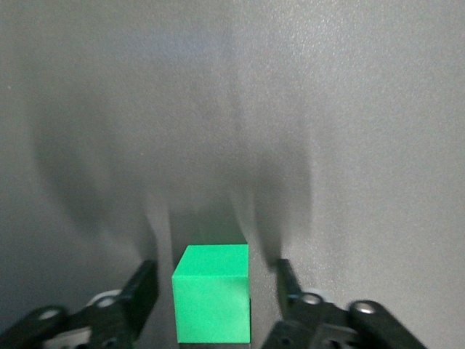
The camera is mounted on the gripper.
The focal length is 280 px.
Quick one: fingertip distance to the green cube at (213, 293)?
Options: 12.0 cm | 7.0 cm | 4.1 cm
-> 4.1 cm
